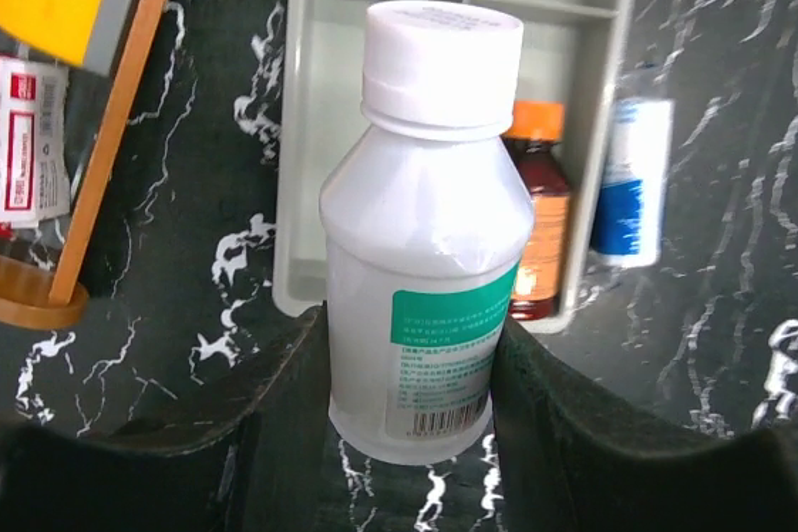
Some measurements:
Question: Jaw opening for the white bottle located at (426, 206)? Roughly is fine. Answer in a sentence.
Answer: That'd be about 0.04 meters.

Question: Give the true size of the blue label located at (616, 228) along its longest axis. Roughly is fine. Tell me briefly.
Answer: Around 0.03 meters long.

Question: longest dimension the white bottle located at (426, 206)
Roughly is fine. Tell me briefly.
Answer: About 0.11 meters.

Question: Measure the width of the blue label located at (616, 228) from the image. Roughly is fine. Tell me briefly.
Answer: Looks like 0.02 meters.

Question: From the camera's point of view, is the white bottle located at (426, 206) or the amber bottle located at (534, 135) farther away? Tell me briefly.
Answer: The amber bottle, I'd say.

